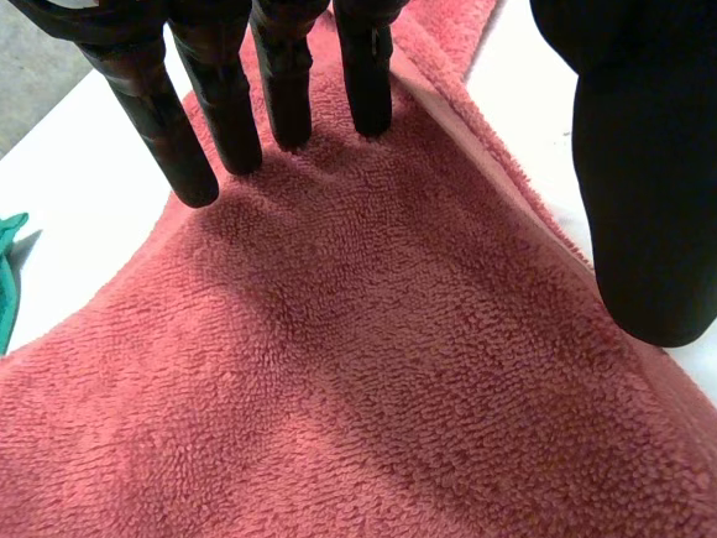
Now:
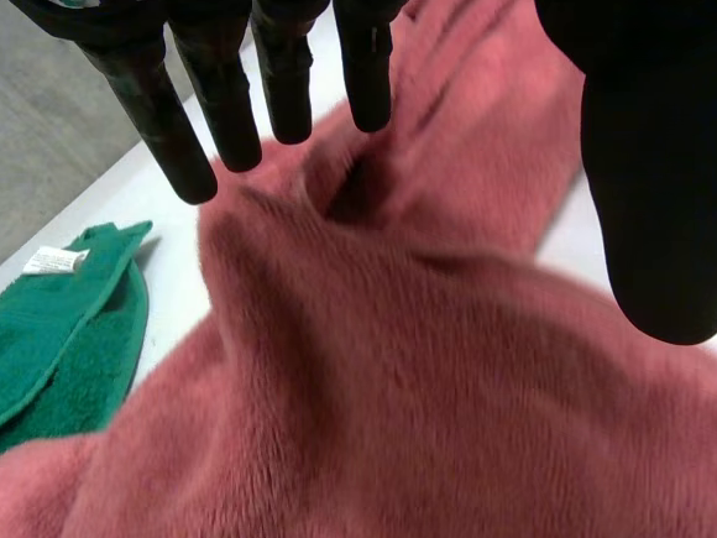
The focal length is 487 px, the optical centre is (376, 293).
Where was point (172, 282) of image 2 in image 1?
[42, 287]
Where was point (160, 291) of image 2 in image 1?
[30, 297]
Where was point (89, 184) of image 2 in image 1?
out of view
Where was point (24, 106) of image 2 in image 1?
out of view
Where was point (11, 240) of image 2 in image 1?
out of view
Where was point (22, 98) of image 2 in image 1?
out of view
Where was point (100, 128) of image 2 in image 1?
out of view
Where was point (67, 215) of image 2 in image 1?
out of view
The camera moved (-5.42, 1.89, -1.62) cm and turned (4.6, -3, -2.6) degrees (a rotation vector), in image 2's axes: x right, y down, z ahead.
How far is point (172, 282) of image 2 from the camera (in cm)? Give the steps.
Same point in image 1: (42, 287)
Lens distortion: small
With the camera's turn undone = (42, 287) rotated by (-4.6, 3, 2.6) degrees = (78, 312)
Parallax in x = 78 - 172 = -94 px
Pixels from centre = 78 - 376 = -298 px
Depth = (focal length * move right - pixels from centre * move ahead) / parallax = (487 * (-5.42) - (-298) * (-1.62)) / (-94) = (-2639.54 - 482.76) / (-94) = -3122.3 / (-94) = 33.2 cm
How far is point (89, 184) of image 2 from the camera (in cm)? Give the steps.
Same point in image 1: out of view, so can't triangulate
Depth by eye ≈ 70.1 cm
